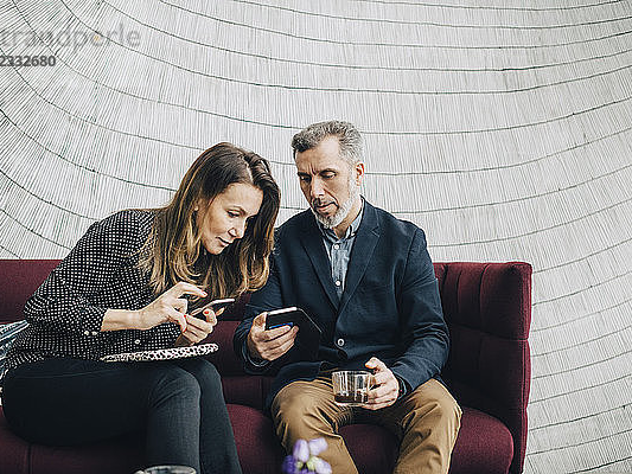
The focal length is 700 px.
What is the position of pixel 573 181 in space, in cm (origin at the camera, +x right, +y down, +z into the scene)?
(110, -24, 300)

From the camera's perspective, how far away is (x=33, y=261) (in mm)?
2380

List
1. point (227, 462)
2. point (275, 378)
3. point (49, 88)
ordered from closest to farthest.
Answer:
point (227, 462) → point (275, 378) → point (49, 88)

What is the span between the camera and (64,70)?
2.75m

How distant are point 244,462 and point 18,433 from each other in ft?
1.87

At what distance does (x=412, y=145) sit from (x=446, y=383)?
116 centimetres

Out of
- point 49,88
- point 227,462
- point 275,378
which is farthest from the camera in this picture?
point 49,88

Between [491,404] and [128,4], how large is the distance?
2.07 metres

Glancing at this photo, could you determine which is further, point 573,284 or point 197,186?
point 573,284

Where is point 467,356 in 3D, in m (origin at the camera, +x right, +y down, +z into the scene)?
(0.47, 0.37, 2.17)

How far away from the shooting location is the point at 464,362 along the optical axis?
86.2 inches

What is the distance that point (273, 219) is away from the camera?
215cm

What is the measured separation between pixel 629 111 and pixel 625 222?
494 mm

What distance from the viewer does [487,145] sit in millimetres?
2988

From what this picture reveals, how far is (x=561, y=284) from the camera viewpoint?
294cm

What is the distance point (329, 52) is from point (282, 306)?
1235mm

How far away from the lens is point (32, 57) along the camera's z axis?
2737 mm

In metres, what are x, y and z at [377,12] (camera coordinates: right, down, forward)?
(0.27, -0.97, 3.02)

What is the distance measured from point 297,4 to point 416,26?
1.73 ft

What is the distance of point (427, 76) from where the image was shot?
301 cm

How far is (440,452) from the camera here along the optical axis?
68.3 inches

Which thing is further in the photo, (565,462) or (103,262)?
(565,462)
